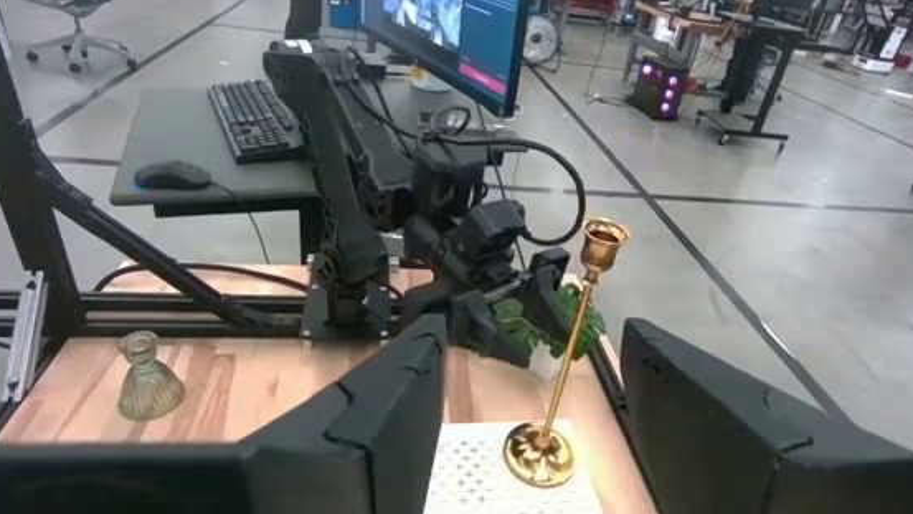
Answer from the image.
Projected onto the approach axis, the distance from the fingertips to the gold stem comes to 25cm.
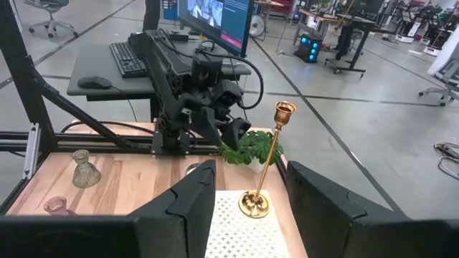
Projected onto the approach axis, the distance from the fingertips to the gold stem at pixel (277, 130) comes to 25cm.
